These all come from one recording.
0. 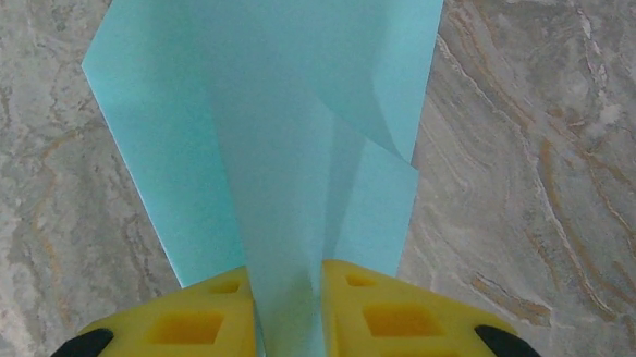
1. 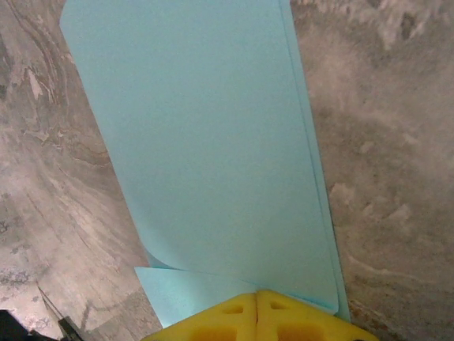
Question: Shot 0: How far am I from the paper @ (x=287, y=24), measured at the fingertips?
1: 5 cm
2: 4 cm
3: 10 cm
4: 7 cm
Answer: 4

